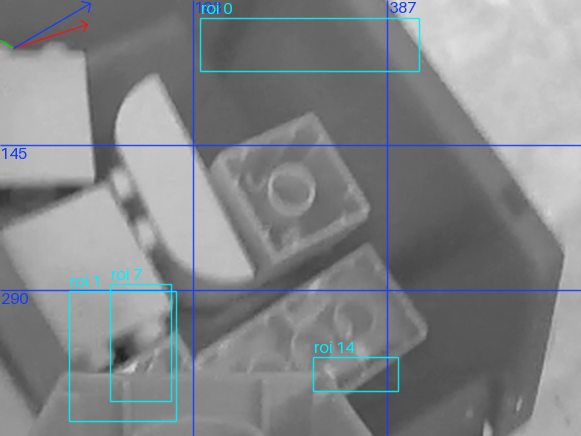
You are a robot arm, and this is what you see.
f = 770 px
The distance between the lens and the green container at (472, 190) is 19.1cm.
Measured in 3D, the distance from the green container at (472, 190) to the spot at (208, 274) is 6.9cm.
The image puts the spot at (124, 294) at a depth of 19.6cm.
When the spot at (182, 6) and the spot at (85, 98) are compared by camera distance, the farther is the spot at (182, 6).
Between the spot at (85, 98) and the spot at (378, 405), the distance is 12.2cm.
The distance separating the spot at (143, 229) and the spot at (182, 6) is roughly 9.1cm.
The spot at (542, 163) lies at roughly 29.5cm from the camera.
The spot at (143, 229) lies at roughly 20.6cm from the camera.
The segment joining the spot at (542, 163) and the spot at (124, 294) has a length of 17.0cm.
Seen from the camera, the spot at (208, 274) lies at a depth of 20.3cm.
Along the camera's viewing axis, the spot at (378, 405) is 22.9cm out.
